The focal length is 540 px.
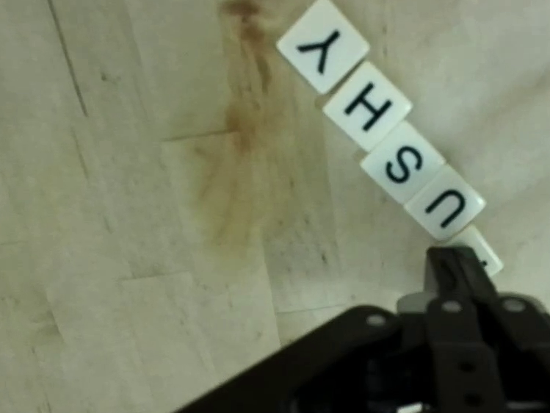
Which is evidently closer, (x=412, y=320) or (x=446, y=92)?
(x=412, y=320)

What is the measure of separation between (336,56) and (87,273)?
0.101 meters

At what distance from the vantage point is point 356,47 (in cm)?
14.5

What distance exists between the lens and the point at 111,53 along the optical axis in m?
0.155

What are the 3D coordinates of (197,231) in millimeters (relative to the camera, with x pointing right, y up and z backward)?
(-23, -8, -170)

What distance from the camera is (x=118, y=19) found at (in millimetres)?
153

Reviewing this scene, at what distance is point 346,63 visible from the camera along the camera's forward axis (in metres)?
0.147

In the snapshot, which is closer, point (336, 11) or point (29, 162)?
point (336, 11)

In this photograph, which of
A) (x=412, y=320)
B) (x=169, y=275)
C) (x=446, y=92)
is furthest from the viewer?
(x=169, y=275)

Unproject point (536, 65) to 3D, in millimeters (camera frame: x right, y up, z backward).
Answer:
(74, 41, -147)

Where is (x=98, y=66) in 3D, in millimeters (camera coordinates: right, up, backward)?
(-47, 38, -157)

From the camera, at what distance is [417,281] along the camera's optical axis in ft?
0.559

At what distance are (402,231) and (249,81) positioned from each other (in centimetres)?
6.4

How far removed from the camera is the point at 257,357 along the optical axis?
0.183 meters

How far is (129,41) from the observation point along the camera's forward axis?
0.154 m

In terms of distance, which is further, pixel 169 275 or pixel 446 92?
pixel 169 275

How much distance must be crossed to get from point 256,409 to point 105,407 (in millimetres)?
120

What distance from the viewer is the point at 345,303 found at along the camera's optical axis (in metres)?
0.175

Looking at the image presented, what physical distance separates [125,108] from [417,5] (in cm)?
8.6

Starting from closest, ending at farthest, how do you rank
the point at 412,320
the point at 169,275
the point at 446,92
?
the point at 412,320 < the point at 446,92 < the point at 169,275

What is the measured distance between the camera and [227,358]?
184 mm

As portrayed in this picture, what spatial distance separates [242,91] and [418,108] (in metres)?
0.050
